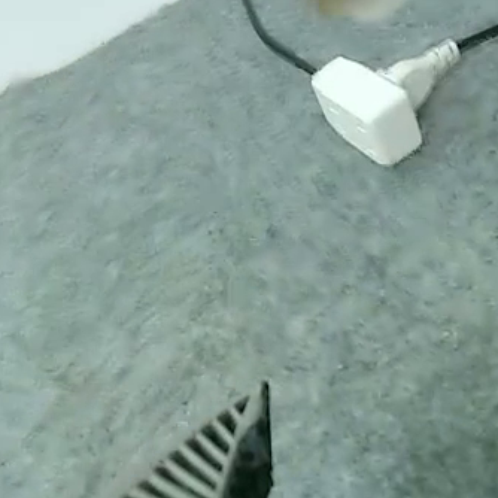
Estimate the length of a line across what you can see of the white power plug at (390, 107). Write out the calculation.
Real size ≈ 3.8 cm
Opposite edges: (385, 70), (399, 161)
Size in pixels = √((399 − 385)² + (161 − 70)²) = 92 px
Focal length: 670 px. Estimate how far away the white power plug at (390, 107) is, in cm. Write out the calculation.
Depth = focal length × real size / size in pixels = 670 × 3.8 / 92 = 27.7 cm
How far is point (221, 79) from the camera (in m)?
0.357
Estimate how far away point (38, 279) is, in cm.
32.0
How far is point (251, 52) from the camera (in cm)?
36.1
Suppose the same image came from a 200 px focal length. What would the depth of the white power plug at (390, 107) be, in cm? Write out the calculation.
Depth = focal length × real size / size in pixels = 200 × 3.8 / 92 = 8.3 cm
